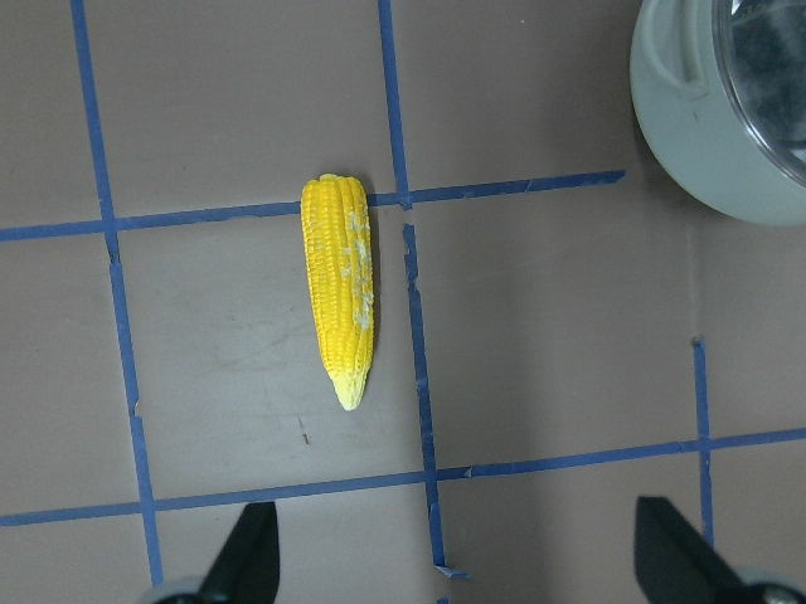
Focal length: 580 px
Prompt: Find the gripper-frame vertical offset from the pointing axis to the corn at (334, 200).
Response: Move 105 millimetres up.

Prompt: Tell me whether the corn is left or right of the end effector.
Response: Left.

Prompt: Is the gripper going to be short of the corn even after moving 100 millimetres in the direction it points?
Response: yes

